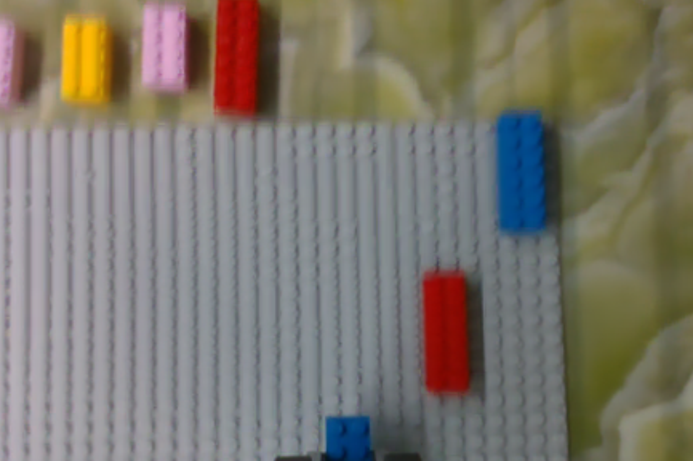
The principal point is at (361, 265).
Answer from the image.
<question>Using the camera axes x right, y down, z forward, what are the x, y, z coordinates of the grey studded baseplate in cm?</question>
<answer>(-8.8, 1.0, 28.3)</answer>
